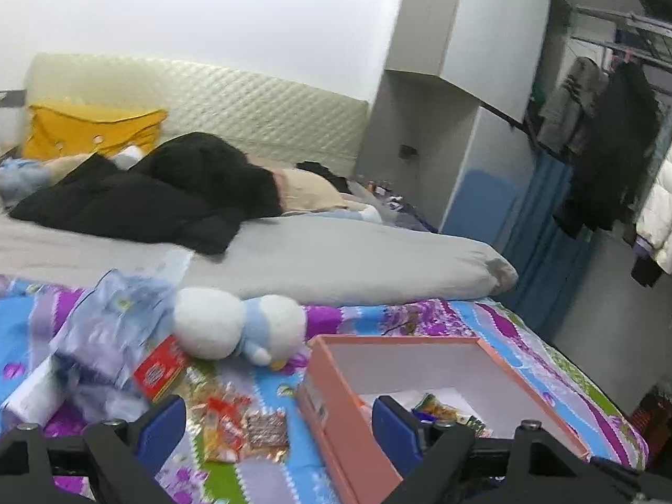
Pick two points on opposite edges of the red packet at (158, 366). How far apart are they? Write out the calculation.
True span ≈ 5.2 cm
Opposite edges: (147, 355), (174, 382)
Span in pixels = √((174 - 147)² + (382 - 355)²) = 38 px
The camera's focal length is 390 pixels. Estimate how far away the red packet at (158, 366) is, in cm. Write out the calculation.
Distance from the camera = focal length · true span / span in pixels = 390 · 5.2 / 38 = 53.4 cm
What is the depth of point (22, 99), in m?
1.432
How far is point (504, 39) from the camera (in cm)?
149.3
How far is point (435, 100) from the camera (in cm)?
201.0
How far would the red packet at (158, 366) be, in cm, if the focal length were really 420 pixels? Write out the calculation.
Distance from the camera = focal length · true span / span in pixels = 420 · 5.2 / 38 = 57.5 cm
